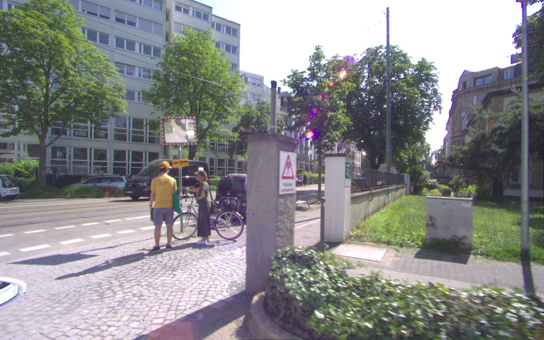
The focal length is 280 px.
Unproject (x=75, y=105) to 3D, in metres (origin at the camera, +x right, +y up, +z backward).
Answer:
(-12.72, 4.33, -17.98)

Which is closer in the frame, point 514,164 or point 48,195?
point 514,164

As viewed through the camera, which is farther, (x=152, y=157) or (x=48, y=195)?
(x=152, y=157)

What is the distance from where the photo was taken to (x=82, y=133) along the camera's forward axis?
29.9 metres

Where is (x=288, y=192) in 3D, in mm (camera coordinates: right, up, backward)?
(210, -215, -3547)

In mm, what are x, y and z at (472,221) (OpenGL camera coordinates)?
(3837, -847, -5340)

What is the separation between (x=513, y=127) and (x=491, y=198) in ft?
14.1

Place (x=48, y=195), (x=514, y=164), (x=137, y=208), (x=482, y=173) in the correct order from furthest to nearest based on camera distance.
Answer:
1. (x=48, y=195)
2. (x=482, y=173)
3. (x=514, y=164)
4. (x=137, y=208)

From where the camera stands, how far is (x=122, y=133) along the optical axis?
35.7 meters

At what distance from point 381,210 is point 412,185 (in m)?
21.8

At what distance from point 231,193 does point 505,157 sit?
14.5 m

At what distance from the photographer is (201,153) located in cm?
3346

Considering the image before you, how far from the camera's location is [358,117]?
28358 millimetres

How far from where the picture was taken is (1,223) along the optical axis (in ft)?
27.1

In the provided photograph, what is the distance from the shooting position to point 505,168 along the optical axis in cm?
1567

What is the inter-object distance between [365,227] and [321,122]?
9939mm

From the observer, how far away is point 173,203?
5786 millimetres

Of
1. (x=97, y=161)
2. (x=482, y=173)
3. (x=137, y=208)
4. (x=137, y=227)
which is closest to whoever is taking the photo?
(x=137, y=227)

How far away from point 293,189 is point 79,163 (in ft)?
109

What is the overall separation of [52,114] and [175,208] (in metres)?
21.3

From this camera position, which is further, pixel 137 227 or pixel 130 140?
pixel 130 140

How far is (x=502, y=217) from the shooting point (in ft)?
32.1

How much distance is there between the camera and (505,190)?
16.8 metres
